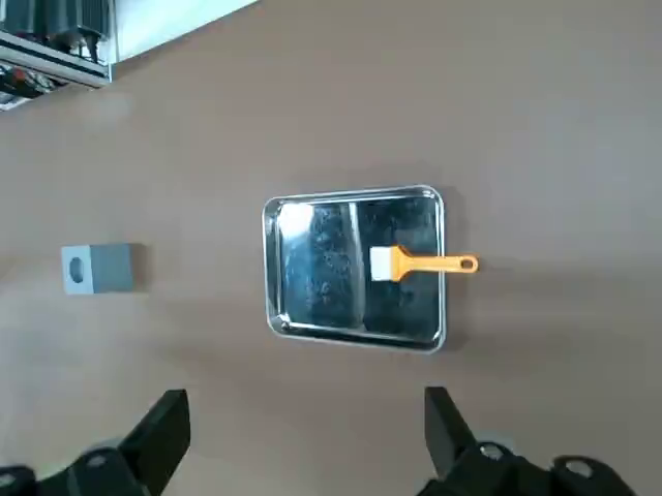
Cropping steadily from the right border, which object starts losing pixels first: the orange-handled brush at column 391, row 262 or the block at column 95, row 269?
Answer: The orange-handled brush
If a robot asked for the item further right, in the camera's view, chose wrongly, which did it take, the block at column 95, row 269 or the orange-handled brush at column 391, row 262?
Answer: The block
